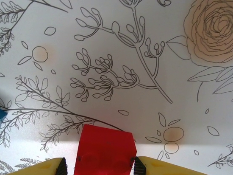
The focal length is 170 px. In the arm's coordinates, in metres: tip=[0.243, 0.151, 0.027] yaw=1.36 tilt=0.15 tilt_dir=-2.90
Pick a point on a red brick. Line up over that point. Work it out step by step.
Red brick: pixel (106, 148)
Going straight down, the gripper lands at: (100, 164)
Error right in the image ≈ 0.003 m
Error up in the image ≈ 0.011 m
Image right, in the arm's axes = (cos(yaw), sin(yaw)) = (cos(1.36), sin(1.36)) = (0.209, 0.978)
Image up, in the arm's axes = (-sin(yaw), cos(yaw)) = (-0.978, 0.209)
Move = error right × image right + error up × image up = 0.003 × (0.209, 0.978) + 0.011 × (-0.978, 0.209) = (-0.010, 0.005) m
Target = tip + move = (0.243, 0.151) + (-0.010, 0.005) = (0.233, 0.156) m
Distance to move = √((-0.010)² + 0.005²) = 0.011 m
Lined up before the move (within 0.02 m)? 0.011 < 0.02, so yes
